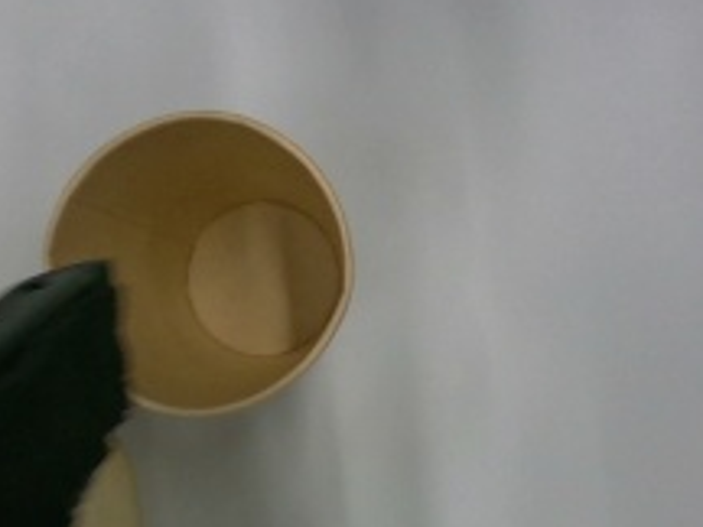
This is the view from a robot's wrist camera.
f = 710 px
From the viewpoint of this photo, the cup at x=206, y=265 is 25.1 cm away.
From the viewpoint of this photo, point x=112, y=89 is 25.9 cm away.
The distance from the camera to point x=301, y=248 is 24.8 cm.
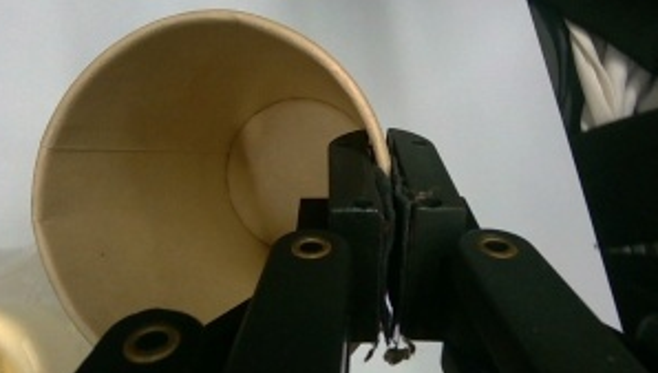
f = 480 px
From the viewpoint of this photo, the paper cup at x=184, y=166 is 17.3 cm away.
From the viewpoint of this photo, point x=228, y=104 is 17.3 cm away.
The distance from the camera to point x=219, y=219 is 18.4 cm.
